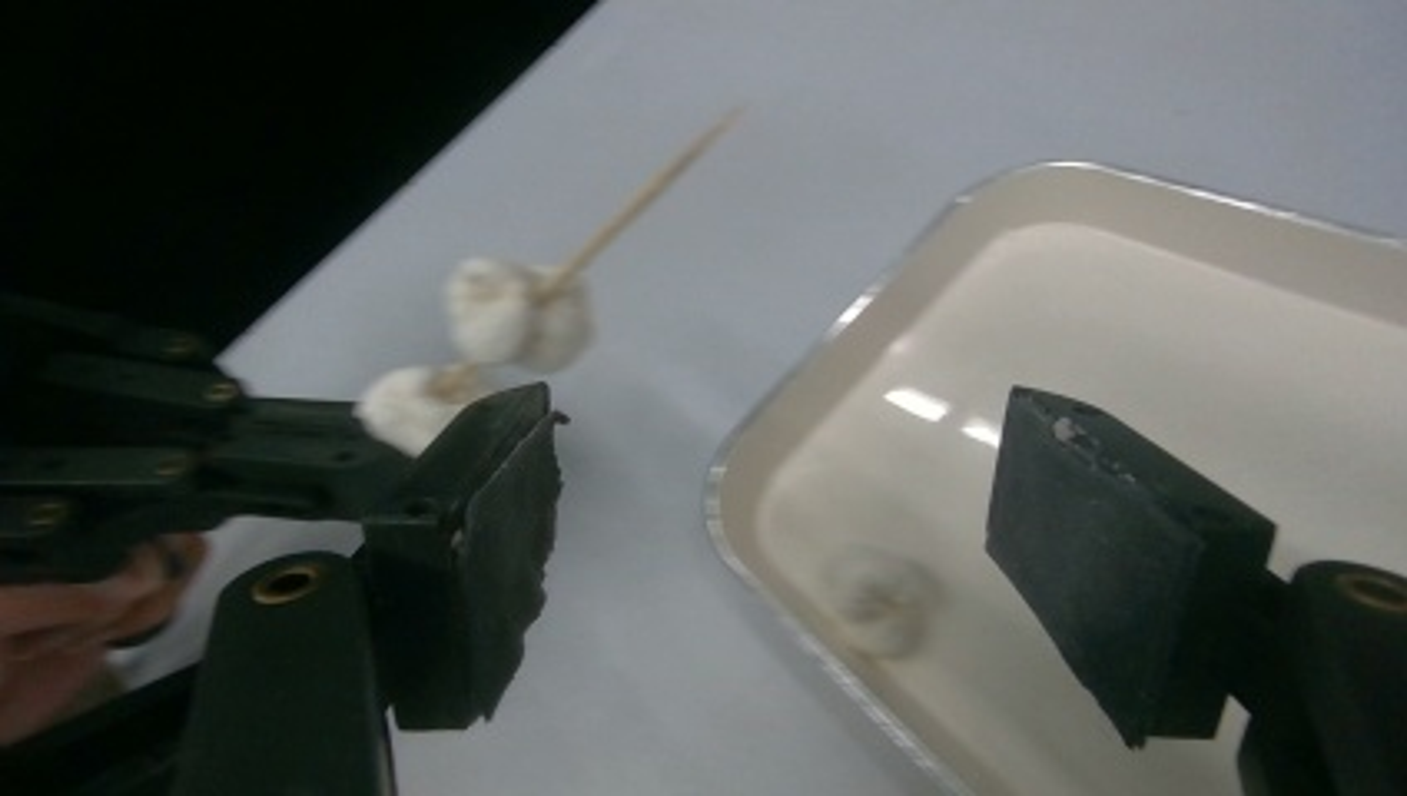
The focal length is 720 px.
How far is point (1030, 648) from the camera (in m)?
0.159
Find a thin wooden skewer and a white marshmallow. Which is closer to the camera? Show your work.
Thin wooden skewer: pixel (665, 174), depth ≈ 30.4 cm
White marshmallow: pixel (871, 582), depth ≈ 18.0 cm
Depths: 18.0 < 30.4
Answer: white marshmallow
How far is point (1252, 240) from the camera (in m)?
0.177
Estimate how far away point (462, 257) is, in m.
0.358
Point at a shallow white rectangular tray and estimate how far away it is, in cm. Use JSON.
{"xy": [1126, 290], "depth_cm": 19.5}
